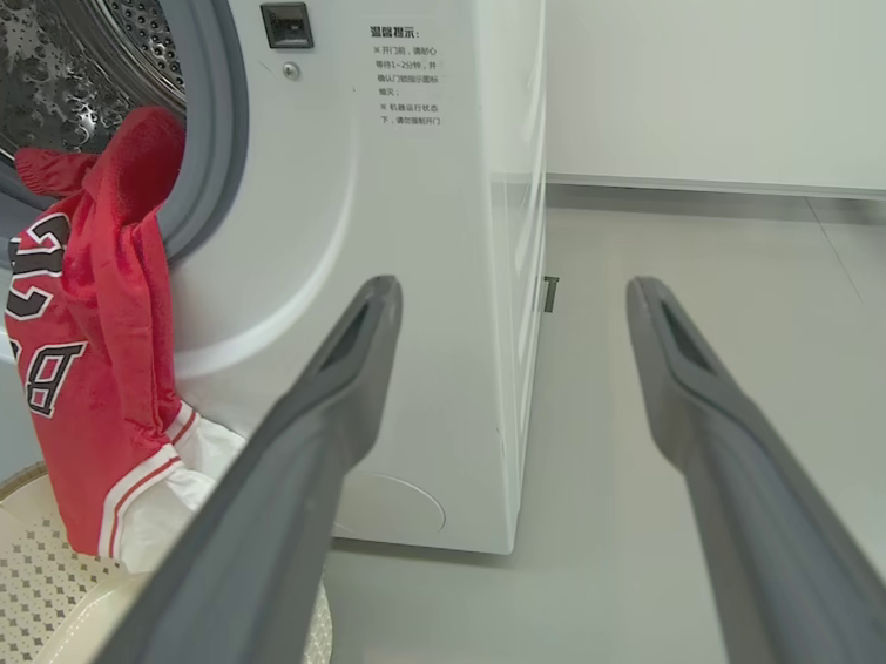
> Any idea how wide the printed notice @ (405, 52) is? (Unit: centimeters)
I'd estimate 3.1cm.
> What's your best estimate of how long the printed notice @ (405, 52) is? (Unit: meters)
Estimated 0.044m.
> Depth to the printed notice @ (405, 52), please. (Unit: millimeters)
Around 249mm.
